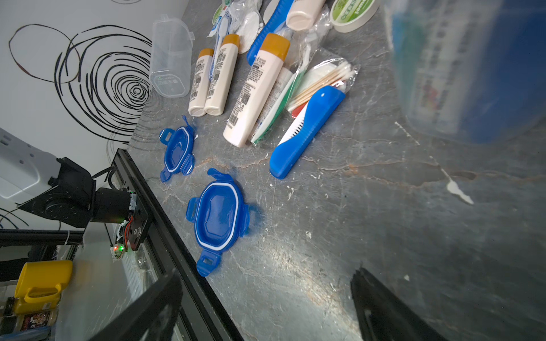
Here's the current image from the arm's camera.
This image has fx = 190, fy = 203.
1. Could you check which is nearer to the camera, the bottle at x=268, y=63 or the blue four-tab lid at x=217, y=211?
bottle
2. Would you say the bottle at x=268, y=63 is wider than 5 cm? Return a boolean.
False
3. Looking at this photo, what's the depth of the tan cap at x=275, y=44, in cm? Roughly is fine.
20
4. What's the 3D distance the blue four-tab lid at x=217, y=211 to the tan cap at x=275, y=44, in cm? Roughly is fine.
19
